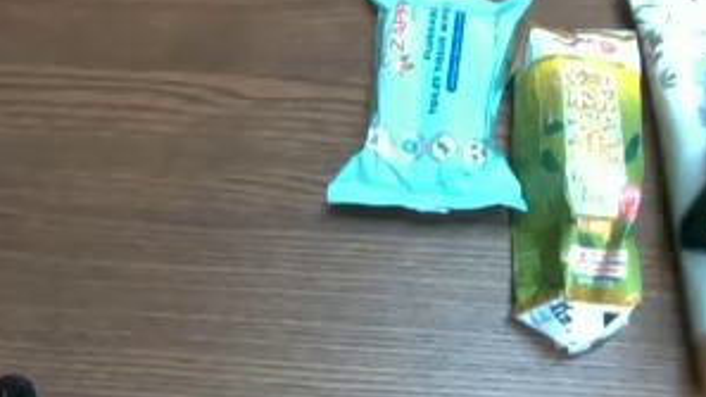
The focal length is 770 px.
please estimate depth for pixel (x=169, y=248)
14.3in
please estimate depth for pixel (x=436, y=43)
14.1in
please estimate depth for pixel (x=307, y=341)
13.5in
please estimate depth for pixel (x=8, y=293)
14.2in
